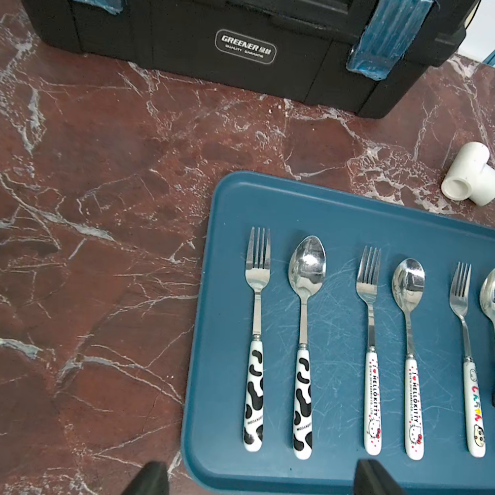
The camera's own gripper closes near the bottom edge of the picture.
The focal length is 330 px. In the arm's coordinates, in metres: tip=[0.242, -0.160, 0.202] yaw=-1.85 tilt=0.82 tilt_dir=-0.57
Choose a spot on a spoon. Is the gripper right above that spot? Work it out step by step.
Spoon: pixel (308, 259)
Spot straight below the gripper: (193, 425)
Error right in the picture ≈ 0.096 m
Error up in the picture ≈ 0.134 m
Picture right, in the arm's axes = (cos(yaw), sin(yaw)) = (cos(-1.85), sin(-1.85)) = (-0.276, -0.961)
Picture up, in the arm's axes = (-sin(yaw), cos(yaw)) = (0.961, -0.276)
Move = error right · picture right + error up · picture up = 0.096 · (-0.276, -0.961) + 0.134 · (0.961, -0.276) = (0.102, -0.129) m
Goal = tip + move = (0.242, -0.160) + (0.102, -0.129) = (0.344, -0.289) m
Length of the move = √(0.102² + (-0.129)²) = 0.164 m
Lined up (within 0.02 m)? 0.164 ≥ 0.02, so no
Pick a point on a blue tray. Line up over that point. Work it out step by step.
Blue tray: pixel (256, 199)
Spot straight below the gripper: (193, 425)
Error right in the picture ≈ 0.053 m
Error up in the picture ≈ 0.199 m
Picture right, in the arm's axes = (cos(yaw), sin(yaw)) = (cos(-1.85), sin(-1.85)) = (-0.276, -0.961)
Picture up, in the arm's axes = (-sin(yaw), cos(yaw)) = (0.961, -0.276)
Move = error right · picture right + error up · picture up = 0.053 · (-0.276, -0.961) + 0.199 · (0.961, -0.276) = (0.177, -0.106) m
Goal = tip + move = (0.242, -0.160) + (0.177, -0.106) = (0.419, -0.266) m
Length of the move = √(0.177² + (-0.106)²) = 0.206 m
Lined up before the move (within 0.02 m)? 0.206 ≥ 0.02, so no
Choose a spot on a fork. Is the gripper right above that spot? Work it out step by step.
Fork: pixel (463, 271)
Spot straight below the gripper: (193, 425)
Error right in the picture ≈ 0.289 m
Error up in the picture ≈ 0.144 m
Picture right, in the arm's axes = (cos(yaw), sin(yaw)) = (cos(-1.85), sin(-1.85)) = (-0.276, -0.961)
Picture up, in the arm's axes = (-sin(yaw), cos(yaw)) = (0.961, -0.276)
Move = error right · picture right + error up · picture up = 0.289 · (-0.276, -0.961) + 0.144 · (0.961, -0.276) = (0.059, -0.317) m
Goal = tip + move = (0.242, -0.160) + (0.059, -0.317) = (0.301, -0.477) m
Length of the move = √(0.059² + (-0.317)²) = 0.322 m
Lined up (within 0.02 m)? 0.322 ≥ 0.02, so no
